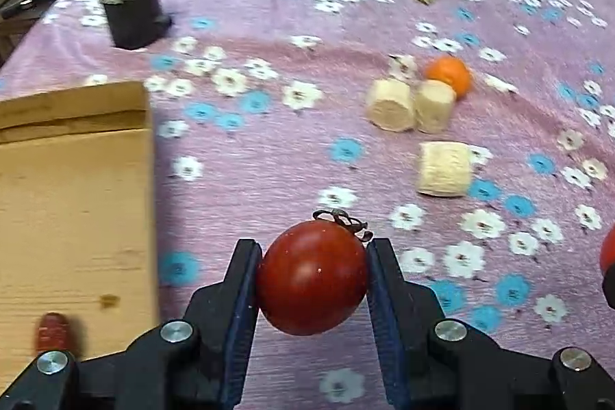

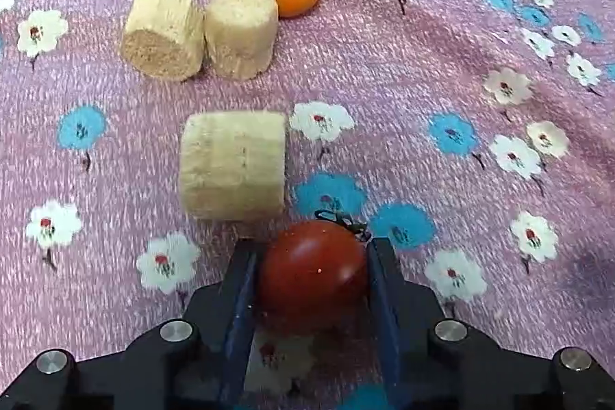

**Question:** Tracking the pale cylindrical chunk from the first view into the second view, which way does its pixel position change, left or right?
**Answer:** Left.

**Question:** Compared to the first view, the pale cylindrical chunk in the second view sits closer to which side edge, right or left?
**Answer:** Left.

